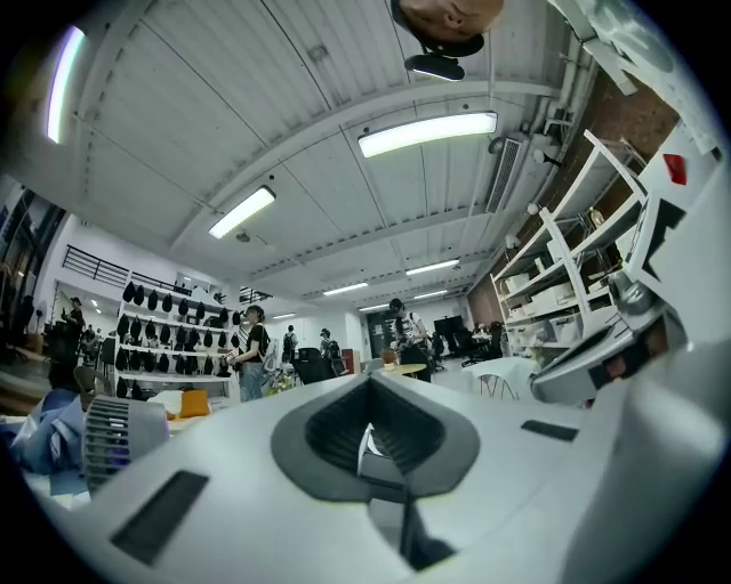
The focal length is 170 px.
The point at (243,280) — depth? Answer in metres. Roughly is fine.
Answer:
3.5
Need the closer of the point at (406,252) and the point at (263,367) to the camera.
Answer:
point at (263,367)
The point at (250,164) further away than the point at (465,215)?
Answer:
No.
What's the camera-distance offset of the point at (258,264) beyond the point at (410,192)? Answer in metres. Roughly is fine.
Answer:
1.2
